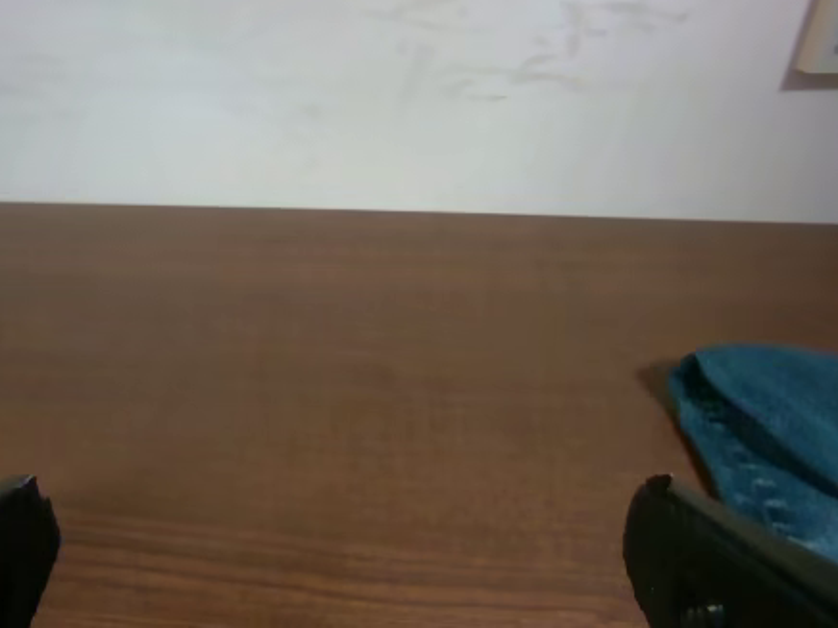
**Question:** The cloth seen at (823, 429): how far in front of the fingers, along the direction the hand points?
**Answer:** 0.18 meters in the pointing direction.

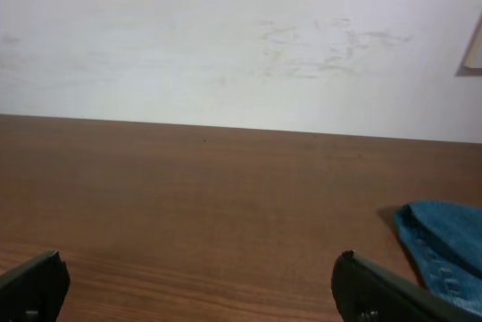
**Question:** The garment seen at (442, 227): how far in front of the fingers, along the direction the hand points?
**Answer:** 0.18 meters in the pointing direction.

